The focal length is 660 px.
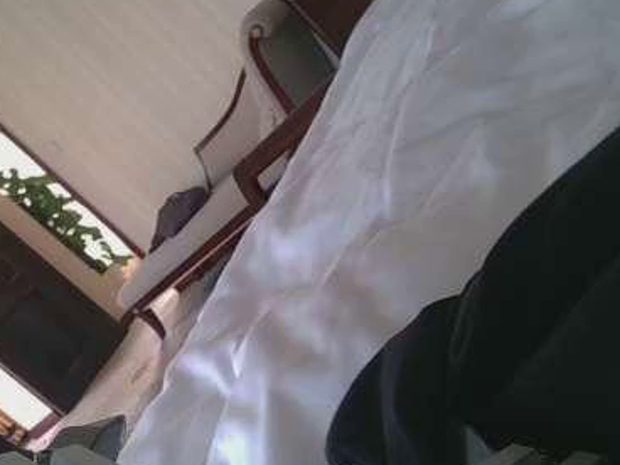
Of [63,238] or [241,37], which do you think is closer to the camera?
[241,37]

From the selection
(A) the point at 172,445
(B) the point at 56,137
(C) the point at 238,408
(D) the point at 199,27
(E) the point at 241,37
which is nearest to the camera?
(C) the point at 238,408

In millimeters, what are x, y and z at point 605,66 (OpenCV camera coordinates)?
(155, -87, 370)

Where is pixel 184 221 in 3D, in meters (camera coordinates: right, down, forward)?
(-0.712, -0.059, 3.703)

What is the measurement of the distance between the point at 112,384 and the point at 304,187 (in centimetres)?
375.6

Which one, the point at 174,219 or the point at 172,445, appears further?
the point at 174,219

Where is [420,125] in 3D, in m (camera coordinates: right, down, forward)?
(0.077, -0.075, 0.480)

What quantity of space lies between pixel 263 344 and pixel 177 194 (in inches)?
142.30

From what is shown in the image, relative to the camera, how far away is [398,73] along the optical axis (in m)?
0.746

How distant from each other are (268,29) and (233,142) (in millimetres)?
1052

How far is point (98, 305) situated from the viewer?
5072 mm

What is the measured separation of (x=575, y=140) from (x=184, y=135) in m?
3.867

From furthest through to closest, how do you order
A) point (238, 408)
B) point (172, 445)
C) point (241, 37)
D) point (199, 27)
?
point (199, 27) > point (241, 37) > point (172, 445) > point (238, 408)

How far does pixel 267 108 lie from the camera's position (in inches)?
124.42

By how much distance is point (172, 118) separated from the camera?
4008 millimetres

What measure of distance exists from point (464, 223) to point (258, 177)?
4.969 feet

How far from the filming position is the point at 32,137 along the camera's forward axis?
4.307 metres

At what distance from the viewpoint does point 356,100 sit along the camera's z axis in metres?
0.862

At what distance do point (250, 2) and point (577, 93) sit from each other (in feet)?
11.272

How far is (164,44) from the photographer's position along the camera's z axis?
12.442ft

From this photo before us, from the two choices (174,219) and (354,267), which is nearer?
(354,267)

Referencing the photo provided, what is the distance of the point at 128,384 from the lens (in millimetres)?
3680

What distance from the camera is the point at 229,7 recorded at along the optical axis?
11.858 ft
